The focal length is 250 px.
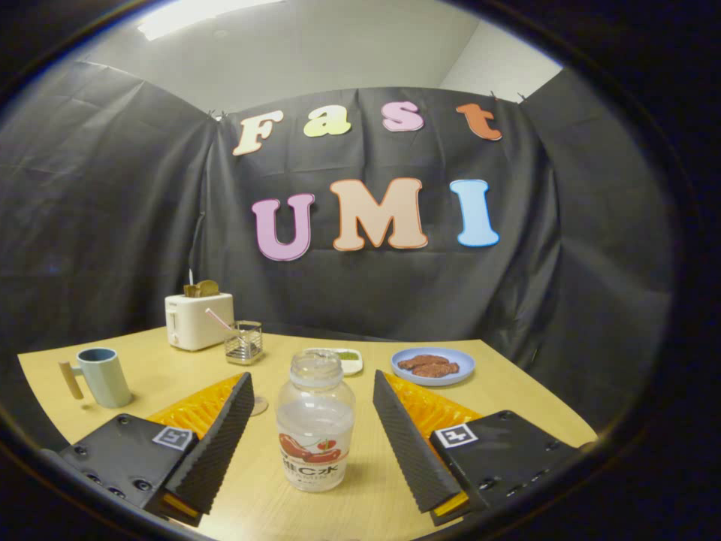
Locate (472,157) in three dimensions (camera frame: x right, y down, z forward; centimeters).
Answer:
(48.6, -53.5, 85.1)

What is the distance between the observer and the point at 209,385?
14.42 inches

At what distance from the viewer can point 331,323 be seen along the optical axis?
95.9cm

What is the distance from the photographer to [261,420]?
0.948ft

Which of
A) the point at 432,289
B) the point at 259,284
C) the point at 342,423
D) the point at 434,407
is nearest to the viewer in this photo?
the point at 434,407

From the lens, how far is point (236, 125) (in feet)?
3.743

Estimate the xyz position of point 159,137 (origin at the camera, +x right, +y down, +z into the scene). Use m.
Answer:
(-0.997, -0.839, 0.772)

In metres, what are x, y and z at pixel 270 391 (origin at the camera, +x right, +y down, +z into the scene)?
(-0.159, 0.258, 0.384)

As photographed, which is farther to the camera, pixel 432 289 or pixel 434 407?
pixel 432 289

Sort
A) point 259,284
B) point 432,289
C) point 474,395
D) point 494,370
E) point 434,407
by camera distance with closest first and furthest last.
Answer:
point 434,407 < point 474,395 < point 494,370 < point 432,289 < point 259,284

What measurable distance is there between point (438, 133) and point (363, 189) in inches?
18.68

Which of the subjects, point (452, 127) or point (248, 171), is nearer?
point (452, 127)

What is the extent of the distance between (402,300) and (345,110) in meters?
1.057

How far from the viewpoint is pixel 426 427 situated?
0.083m

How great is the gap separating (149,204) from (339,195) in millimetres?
926

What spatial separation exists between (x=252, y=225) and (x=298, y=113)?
0.753 m

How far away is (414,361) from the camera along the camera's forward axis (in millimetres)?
540

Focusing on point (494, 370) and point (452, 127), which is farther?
point (452, 127)

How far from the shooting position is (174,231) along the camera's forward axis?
3.316 ft

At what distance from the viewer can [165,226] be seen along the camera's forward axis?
946 millimetres

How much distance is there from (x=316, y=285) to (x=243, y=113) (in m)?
1.364

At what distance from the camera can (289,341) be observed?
684 mm

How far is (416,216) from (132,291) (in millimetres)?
1281
